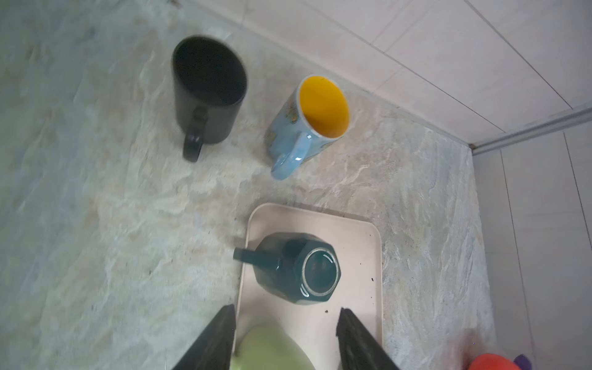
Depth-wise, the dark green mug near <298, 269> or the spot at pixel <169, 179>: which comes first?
dark green mug near <298, 269>

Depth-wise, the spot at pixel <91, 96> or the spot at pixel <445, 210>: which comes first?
spot at pixel <91, 96>

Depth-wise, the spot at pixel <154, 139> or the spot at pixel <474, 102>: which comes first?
spot at pixel <154, 139>

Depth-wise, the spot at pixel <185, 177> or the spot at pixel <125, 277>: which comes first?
spot at pixel <125, 277>

